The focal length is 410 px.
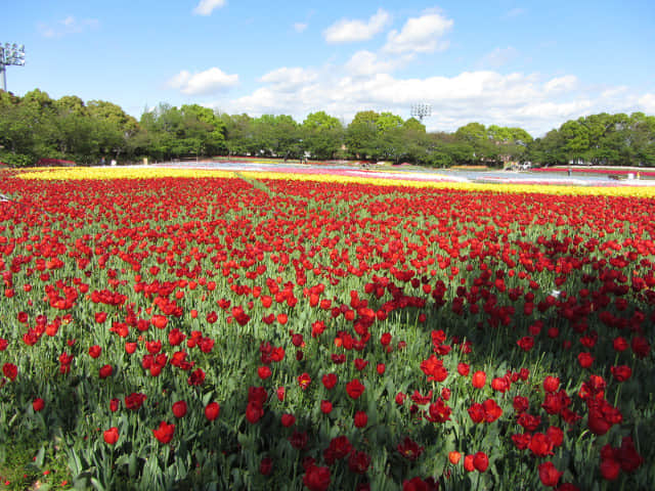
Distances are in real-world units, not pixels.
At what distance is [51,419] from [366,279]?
296cm

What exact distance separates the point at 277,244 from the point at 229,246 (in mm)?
639

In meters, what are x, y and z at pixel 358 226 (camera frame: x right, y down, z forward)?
(0.60, -0.36, 7.79)

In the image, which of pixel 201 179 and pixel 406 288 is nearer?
pixel 406 288

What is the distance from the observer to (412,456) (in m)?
1.64

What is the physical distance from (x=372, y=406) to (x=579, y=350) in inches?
69.5

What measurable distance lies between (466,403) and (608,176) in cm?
4979

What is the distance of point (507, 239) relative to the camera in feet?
21.5

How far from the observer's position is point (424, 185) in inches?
713

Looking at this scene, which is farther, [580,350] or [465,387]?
[580,350]

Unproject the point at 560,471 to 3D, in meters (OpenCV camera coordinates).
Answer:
(0.97, 0.94, 1.69)

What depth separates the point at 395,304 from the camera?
9.80 ft

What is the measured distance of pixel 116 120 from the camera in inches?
2596

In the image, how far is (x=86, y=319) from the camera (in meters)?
3.37

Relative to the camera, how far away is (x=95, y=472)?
180 centimetres

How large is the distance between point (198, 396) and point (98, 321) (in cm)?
98

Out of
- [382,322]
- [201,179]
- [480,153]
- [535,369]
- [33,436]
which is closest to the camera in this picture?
[33,436]

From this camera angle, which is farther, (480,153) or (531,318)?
(480,153)

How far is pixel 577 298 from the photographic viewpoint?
13.2ft

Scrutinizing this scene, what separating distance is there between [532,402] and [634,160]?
9175 centimetres

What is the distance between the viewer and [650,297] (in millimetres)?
3041

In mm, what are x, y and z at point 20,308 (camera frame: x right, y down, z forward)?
(-2600, 534, 3439)

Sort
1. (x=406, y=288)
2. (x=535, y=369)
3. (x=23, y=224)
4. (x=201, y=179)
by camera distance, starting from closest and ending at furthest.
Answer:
1. (x=535, y=369)
2. (x=406, y=288)
3. (x=23, y=224)
4. (x=201, y=179)
